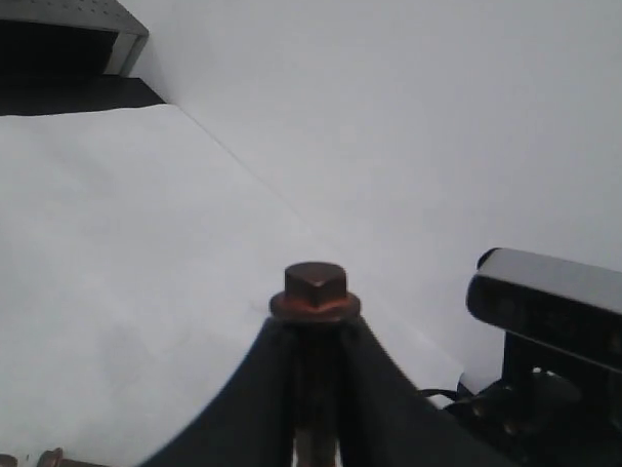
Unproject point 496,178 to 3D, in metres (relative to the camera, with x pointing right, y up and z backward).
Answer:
(0.224, 0.067, -0.613)

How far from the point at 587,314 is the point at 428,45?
494 mm

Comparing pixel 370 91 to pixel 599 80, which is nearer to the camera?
pixel 599 80

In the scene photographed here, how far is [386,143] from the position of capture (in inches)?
25.60

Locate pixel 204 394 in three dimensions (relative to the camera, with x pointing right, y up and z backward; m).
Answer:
(-0.088, -0.132, -0.426)

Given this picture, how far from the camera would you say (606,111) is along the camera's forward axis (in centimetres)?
55.1

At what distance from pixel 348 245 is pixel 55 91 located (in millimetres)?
418

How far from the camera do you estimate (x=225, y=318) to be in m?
0.502

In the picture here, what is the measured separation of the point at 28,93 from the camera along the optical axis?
1.856 ft

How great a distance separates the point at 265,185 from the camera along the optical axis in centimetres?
73.5

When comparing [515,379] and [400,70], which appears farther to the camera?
[400,70]

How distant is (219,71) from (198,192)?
19.6cm

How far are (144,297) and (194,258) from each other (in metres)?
0.086

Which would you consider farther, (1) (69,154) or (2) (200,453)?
(1) (69,154)

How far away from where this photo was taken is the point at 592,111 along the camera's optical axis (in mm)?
556

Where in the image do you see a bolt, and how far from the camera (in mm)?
(315,292), 108 mm

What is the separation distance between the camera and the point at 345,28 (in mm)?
628

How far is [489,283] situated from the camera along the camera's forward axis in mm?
201
